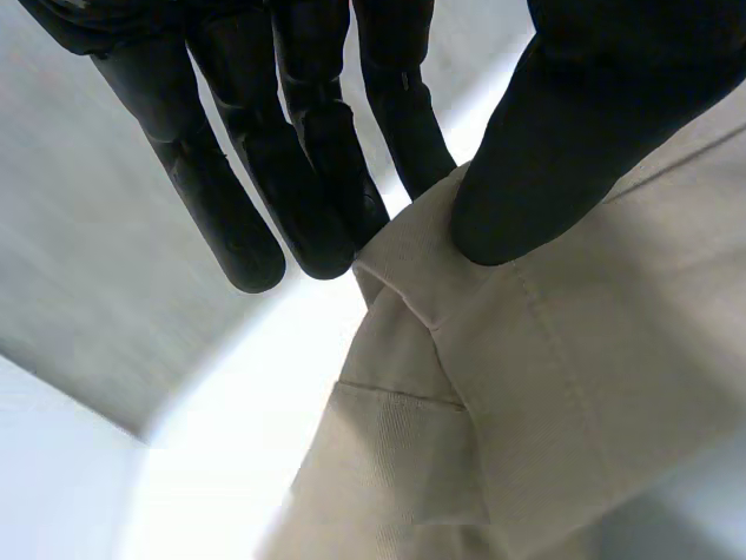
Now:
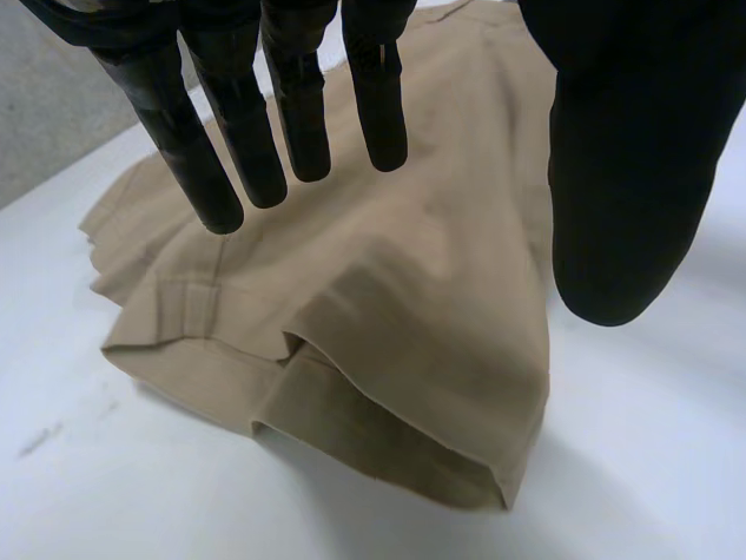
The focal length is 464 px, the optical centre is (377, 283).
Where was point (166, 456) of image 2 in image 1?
out of view
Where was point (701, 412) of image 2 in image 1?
out of view
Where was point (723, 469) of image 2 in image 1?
out of view
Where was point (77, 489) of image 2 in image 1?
out of view
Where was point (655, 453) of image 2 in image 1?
out of view
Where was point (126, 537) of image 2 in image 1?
out of view
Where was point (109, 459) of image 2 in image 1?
out of view
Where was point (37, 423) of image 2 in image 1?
out of view
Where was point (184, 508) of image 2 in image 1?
out of view
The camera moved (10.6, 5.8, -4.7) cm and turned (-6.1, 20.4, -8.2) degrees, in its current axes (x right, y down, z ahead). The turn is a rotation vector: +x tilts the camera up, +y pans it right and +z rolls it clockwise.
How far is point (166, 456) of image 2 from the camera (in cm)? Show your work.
Match in image 1: out of view, so can't triangulate
Depth ~ 23.8 cm
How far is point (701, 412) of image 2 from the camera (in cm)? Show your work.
Match in image 1: out of view, so can't triangulate
Depth ~ 17.4 cm
